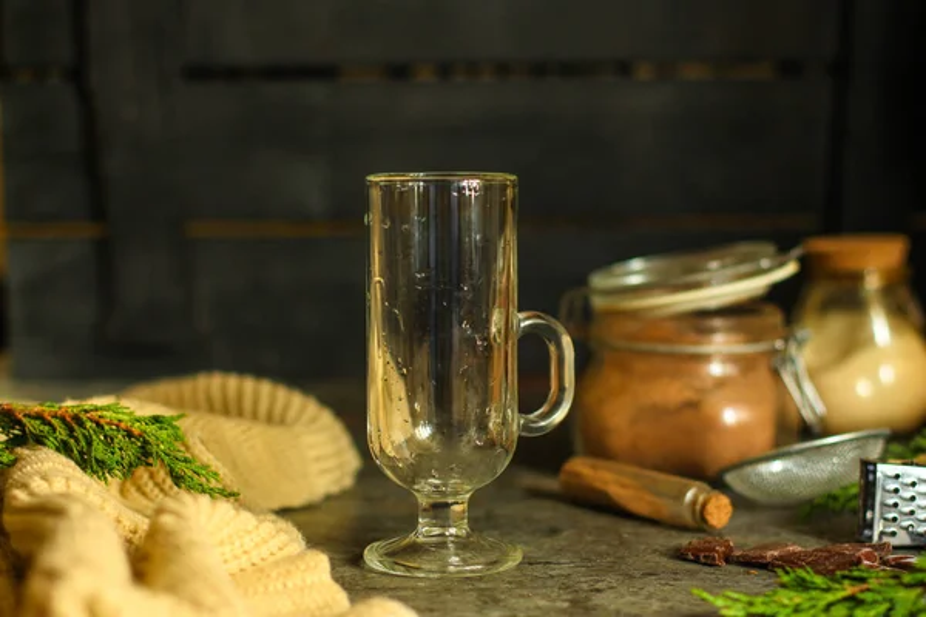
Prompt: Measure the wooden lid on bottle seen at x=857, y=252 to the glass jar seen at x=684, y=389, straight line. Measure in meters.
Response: 0.15

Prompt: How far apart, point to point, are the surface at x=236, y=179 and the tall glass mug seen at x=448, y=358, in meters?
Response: 0.61

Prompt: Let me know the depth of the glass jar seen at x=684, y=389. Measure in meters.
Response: 0.87

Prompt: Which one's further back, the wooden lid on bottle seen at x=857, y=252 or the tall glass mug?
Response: wooden lid on bottle

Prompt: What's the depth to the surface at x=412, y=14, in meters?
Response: 1.31

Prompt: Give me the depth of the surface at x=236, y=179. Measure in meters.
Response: 1.33

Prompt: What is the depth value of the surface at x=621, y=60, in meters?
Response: 1.32

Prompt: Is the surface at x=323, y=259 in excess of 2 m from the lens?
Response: no

